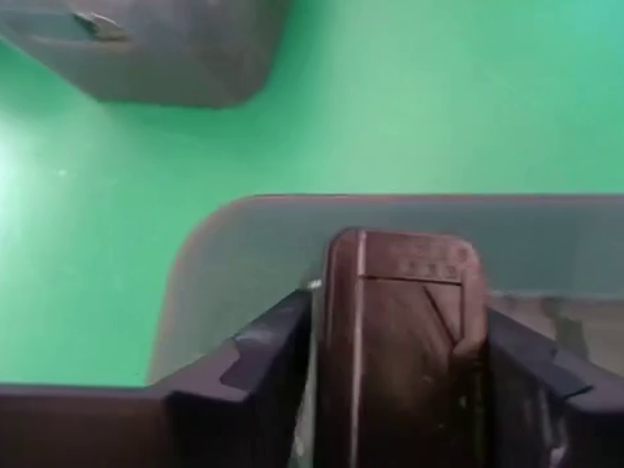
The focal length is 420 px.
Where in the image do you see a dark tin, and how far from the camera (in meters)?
(398, 343), 0.084 meters

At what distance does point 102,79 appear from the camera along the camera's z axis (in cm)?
22.3

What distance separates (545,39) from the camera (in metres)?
0.195

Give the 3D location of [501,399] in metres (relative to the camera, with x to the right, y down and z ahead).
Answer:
(0.033, 0.029, 0.071)

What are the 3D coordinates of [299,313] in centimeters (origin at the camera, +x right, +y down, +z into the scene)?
(-0.3, 1.7, 9.1)

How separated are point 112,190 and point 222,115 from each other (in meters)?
0.071

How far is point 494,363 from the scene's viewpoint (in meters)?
0.073

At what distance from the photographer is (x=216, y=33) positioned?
0.179 m

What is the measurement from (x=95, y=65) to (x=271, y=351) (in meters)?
0.197

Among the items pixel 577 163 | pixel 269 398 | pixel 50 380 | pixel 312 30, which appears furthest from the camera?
pixel 312 30

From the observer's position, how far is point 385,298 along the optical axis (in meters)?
0.087

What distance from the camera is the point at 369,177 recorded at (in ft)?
0.635

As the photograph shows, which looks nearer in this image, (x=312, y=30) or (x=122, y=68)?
(x=122, y=68)

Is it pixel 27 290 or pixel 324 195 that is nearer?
pixel 324 195

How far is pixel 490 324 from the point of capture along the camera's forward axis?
0.082 m

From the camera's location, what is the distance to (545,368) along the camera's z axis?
0.063 metres

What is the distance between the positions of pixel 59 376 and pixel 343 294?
0.174 metres

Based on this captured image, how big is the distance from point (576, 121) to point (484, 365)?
15.1cm
